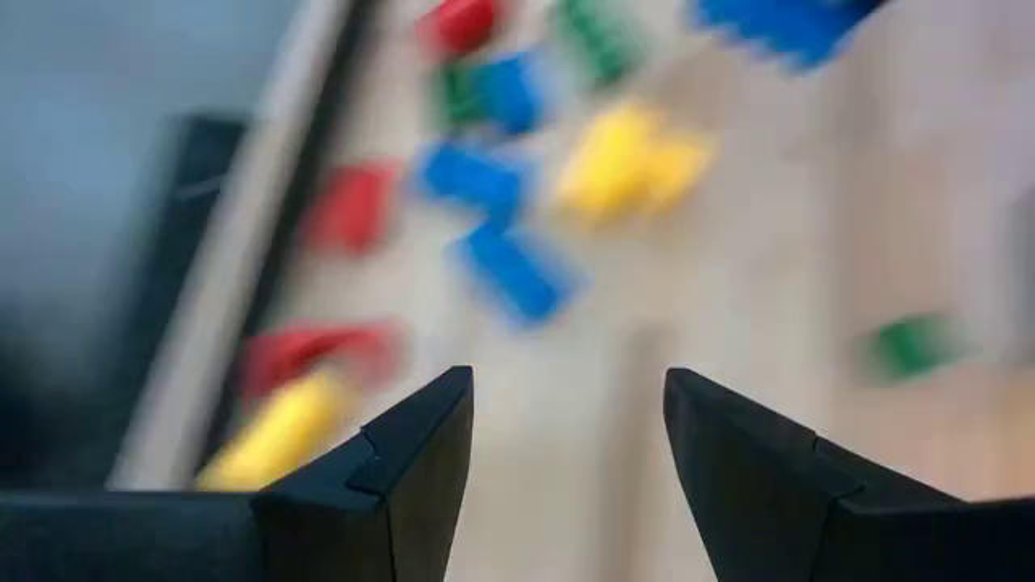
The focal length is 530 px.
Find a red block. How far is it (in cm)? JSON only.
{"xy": [350, 210], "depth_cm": 30.0}
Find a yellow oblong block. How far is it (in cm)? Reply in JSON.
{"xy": [296, 422], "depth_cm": 25.6}
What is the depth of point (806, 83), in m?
0.379
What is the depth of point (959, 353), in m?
0.333
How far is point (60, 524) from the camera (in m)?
0.036
